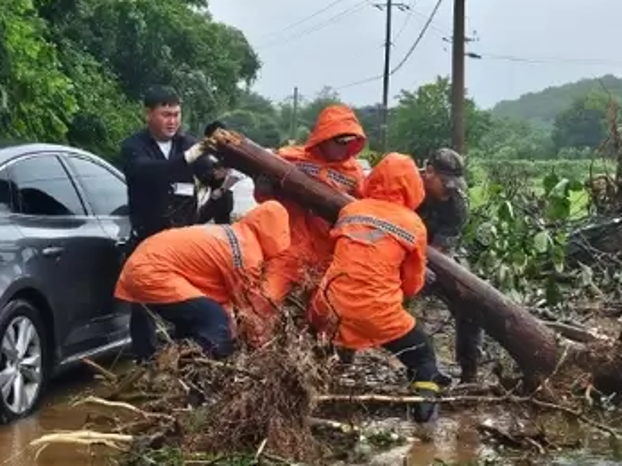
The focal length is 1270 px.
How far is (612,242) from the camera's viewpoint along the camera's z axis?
1331 cm

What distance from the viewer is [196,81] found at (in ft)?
119

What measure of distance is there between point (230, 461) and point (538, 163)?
34.2 ft

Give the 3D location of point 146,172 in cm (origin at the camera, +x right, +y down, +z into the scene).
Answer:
(-99, -36, 763)

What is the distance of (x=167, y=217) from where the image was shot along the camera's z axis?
7.65 m

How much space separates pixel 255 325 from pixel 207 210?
1.73 meters

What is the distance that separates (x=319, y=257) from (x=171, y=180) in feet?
3.38

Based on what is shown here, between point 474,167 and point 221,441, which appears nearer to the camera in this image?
point 221,441

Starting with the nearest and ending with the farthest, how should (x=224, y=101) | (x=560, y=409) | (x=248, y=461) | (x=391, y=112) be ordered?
(x=248, y=461) < (x=560, y=409) < (x=224, y=101) < (x=391, y=112)

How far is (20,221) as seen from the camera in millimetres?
7166

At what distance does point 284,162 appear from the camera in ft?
25.3

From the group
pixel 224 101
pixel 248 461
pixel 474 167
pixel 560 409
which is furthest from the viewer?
pixel 224 101

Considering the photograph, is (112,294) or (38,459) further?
(112,294)

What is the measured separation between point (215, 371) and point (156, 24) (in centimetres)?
2875

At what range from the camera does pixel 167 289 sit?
663cm

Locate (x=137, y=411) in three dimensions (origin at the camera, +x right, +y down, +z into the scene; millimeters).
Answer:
(-871, 894, 6386)

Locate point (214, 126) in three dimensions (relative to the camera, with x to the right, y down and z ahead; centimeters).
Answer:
(-60, -66, 780)

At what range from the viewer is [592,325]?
9.90 m

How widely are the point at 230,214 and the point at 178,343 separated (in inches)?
78.4

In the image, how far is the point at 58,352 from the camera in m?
7.38

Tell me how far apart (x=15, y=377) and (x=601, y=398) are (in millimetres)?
3420

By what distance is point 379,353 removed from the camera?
27.1ft
